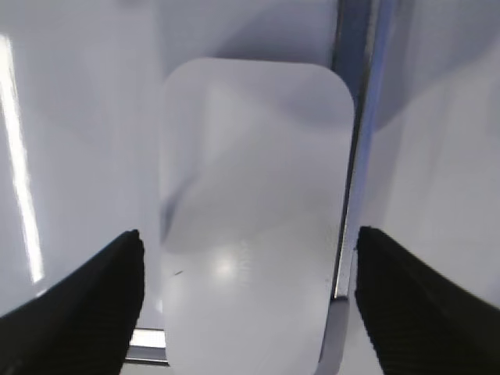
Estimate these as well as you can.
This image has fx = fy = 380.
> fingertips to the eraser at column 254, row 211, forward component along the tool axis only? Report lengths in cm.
1.2cm from the fingertips.
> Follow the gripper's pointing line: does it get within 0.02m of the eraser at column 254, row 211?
Yes
